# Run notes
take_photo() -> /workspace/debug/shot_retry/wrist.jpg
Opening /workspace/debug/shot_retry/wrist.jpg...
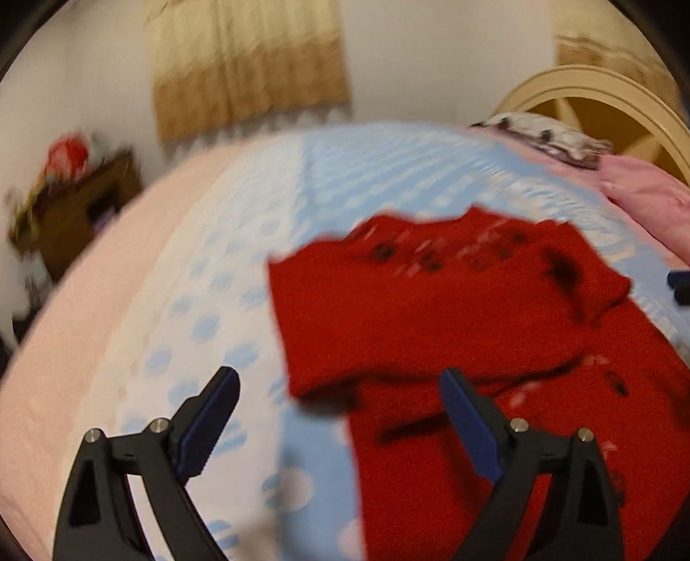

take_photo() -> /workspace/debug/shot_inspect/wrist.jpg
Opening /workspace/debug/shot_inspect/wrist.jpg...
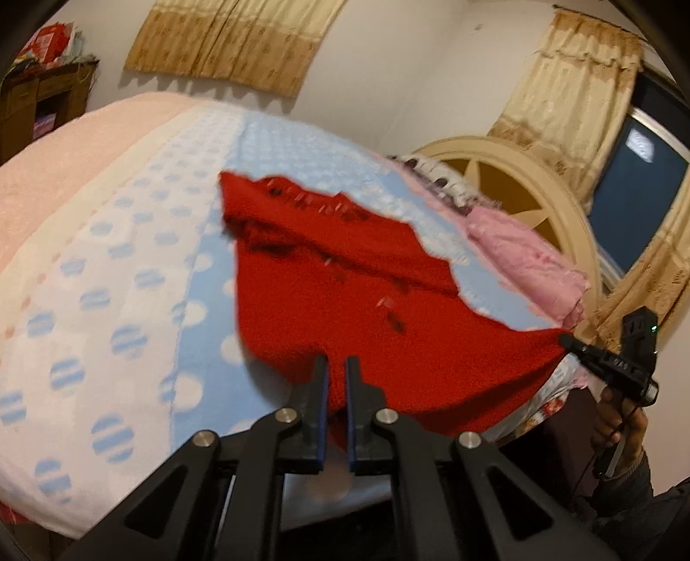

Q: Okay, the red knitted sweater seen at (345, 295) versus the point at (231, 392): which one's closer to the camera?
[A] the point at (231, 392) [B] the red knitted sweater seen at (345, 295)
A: A
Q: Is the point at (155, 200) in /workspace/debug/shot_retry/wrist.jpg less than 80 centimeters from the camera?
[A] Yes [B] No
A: A
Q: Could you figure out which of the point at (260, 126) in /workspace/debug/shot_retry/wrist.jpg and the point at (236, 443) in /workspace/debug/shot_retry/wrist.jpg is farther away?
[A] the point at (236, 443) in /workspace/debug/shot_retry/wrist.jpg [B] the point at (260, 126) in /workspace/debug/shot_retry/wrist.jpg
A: B
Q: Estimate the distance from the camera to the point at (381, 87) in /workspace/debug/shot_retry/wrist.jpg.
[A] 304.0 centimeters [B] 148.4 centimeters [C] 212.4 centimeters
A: B
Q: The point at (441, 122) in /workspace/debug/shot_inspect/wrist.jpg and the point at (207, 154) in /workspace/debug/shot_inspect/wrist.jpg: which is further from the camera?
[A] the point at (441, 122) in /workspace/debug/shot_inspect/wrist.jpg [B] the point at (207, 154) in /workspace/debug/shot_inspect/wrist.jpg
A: A
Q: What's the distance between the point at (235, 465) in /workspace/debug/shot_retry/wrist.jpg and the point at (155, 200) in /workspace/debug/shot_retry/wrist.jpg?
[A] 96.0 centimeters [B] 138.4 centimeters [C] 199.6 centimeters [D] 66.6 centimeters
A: D
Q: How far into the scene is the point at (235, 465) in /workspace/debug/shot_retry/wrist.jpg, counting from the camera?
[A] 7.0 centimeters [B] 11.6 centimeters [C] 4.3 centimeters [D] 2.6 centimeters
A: B
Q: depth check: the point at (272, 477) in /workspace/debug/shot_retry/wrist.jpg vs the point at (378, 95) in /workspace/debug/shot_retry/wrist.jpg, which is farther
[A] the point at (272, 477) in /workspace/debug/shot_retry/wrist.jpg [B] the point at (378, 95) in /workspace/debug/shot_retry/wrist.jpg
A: B
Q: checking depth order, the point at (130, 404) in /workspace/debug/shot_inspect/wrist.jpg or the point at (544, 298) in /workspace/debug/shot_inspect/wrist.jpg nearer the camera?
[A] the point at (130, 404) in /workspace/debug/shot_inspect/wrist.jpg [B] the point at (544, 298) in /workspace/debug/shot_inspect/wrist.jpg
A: A
